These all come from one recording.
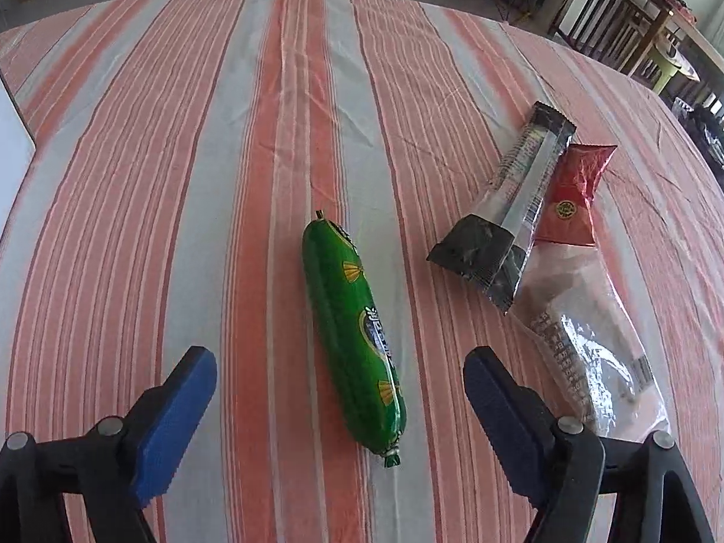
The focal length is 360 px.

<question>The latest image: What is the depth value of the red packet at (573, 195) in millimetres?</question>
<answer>177 mm.</answer>
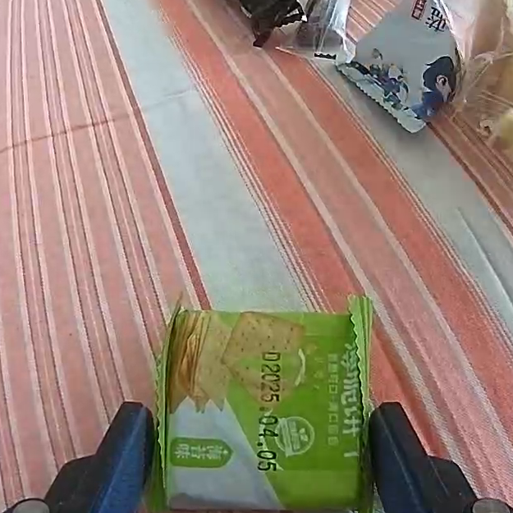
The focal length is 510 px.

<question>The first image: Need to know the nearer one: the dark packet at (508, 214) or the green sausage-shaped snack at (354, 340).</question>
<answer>The green sausage-shaped snack.</answer>
